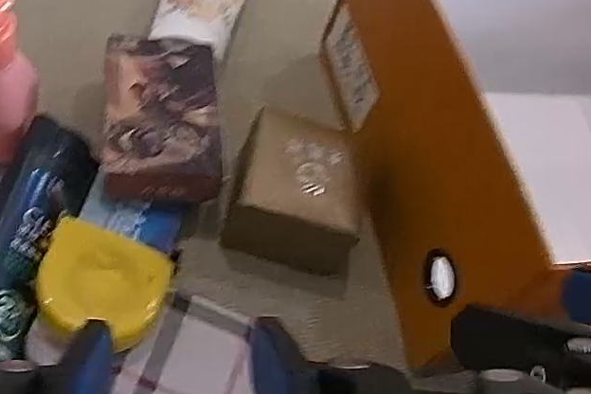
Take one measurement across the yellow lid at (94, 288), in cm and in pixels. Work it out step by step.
Actual size ≈ 5.0 cm
Edge pixels: (39, 265), (160, 315)
Size in the image = √((160 - 39)² + (315 - 265)²) = 131 px
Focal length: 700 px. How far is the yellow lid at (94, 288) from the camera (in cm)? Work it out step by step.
Distance = focal length · actual size / size in the image = 700 · 5.0 / 131 = 26.7 cm
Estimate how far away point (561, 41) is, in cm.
42.7
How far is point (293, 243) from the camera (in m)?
0.302
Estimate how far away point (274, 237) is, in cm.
30.2
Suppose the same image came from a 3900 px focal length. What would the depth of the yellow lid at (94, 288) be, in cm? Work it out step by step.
Distance = focal length · actual size / size in the image = 3900 · 5.0 / 131 = 148.9 cm
